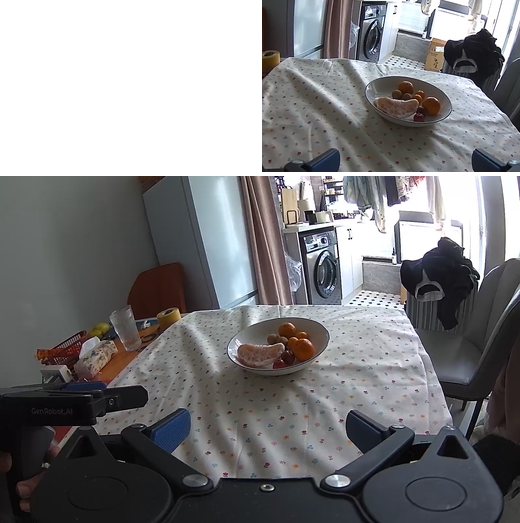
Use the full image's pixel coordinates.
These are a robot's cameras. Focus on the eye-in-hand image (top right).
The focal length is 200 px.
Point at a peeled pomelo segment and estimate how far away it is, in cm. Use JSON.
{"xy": [396, 107], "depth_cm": 42.5}
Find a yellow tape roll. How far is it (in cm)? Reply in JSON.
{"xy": [268, 61], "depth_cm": 49.8}
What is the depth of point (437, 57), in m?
2.60
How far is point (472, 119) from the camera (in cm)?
49.5
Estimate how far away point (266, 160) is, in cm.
26.3
